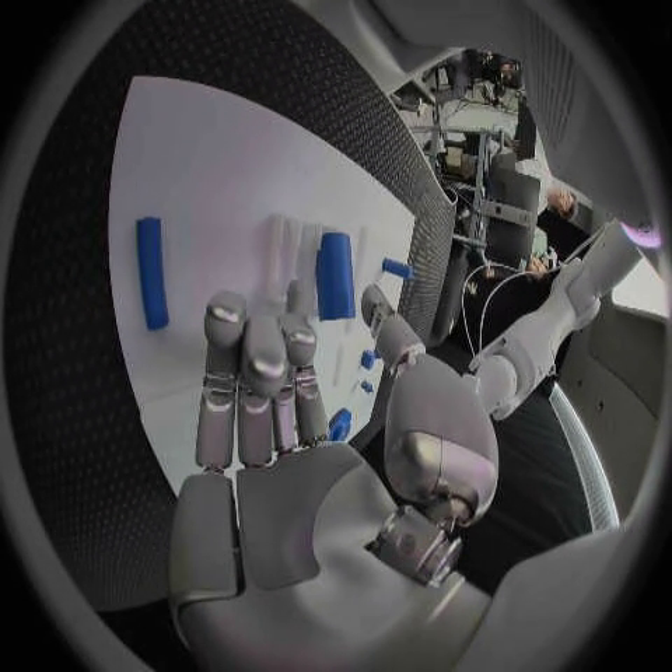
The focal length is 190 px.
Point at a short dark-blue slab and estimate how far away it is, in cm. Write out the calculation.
Position in the image: (335, 275)
Opposite edges: (317, 276), (352, 274)
Size in the image = sqrt((352 - 317)^2 + (276 - 274)^2) = 35 px
Real size: about 2.9 cm
Depth = focal length * real size / size in the image = 190 * 2.9 / 35 = 15.7 cm
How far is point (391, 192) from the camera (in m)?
0.233
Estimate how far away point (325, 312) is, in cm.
15.9
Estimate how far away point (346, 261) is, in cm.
15.0
